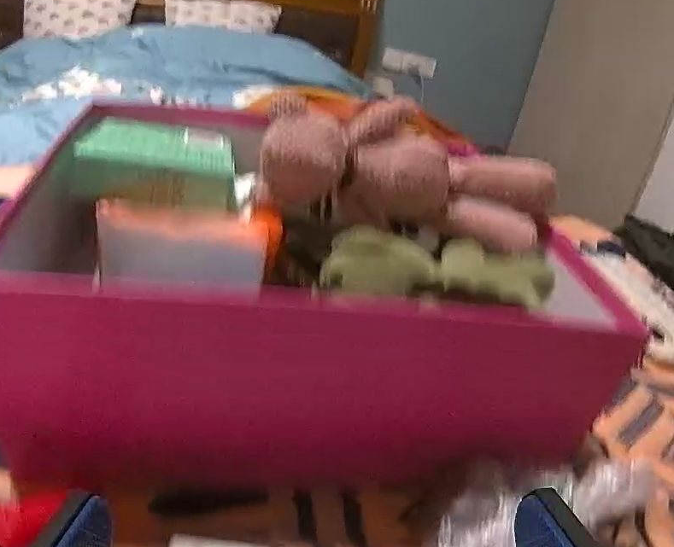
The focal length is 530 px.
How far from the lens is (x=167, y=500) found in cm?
20.4

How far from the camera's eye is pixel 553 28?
216.8cm

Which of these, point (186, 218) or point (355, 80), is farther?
point (355, 80)

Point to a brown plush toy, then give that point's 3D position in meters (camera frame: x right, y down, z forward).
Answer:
(398, 174), at (0.037, -0.059, 0.310)

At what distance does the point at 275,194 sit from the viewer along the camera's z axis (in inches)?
12.20

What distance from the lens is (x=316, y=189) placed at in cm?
30.8

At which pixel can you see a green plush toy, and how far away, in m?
(431, 269), 0.254 m

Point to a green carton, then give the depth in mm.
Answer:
(158,157), 270 mm

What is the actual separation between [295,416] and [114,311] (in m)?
0.081

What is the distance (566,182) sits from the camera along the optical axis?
2117 mm

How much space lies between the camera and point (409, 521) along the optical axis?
0.732 ft

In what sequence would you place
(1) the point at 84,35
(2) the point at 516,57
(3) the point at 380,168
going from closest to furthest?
(3) the point at 380,168
(1) the point at 84,35
(2) the point at 516,57

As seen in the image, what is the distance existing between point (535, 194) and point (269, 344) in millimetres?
203

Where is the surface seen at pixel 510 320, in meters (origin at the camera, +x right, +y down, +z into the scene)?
(0.066, 0.017, 0.193)

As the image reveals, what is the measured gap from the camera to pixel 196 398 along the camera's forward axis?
181 millimetres

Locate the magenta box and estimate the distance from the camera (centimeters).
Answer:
[295, 381], 18.6 centimeters

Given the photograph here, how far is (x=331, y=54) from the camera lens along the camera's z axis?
201.0cm

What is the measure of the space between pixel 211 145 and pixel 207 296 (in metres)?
0.192

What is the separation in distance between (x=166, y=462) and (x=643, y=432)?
318 mm

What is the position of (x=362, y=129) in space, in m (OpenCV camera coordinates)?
(0.016, -0.090, 0.319)
